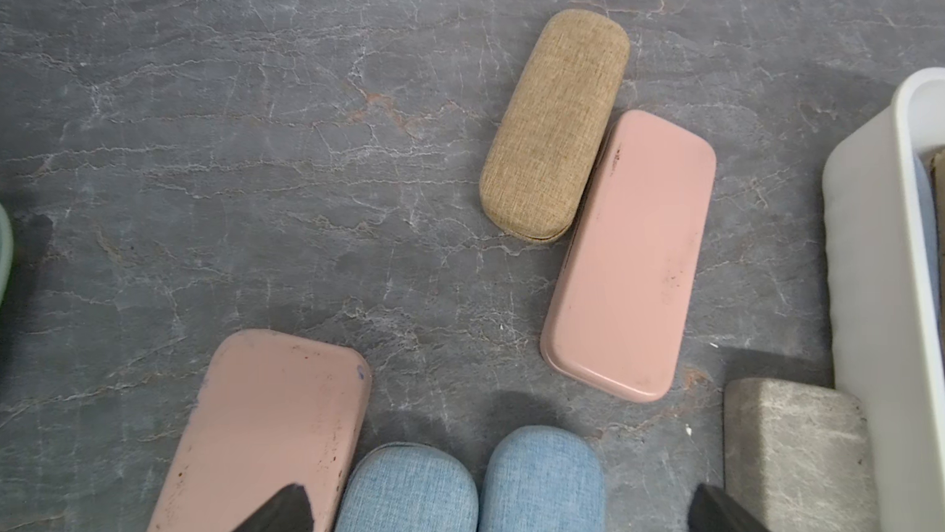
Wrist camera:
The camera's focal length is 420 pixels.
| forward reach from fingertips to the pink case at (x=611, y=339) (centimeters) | 11.6 |
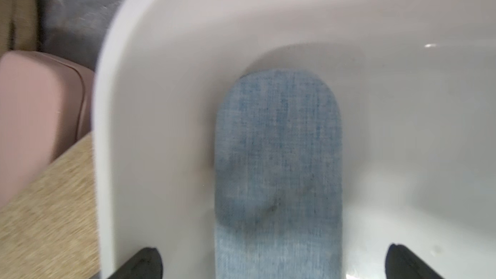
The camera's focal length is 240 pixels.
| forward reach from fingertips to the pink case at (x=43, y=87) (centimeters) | 8.2 |
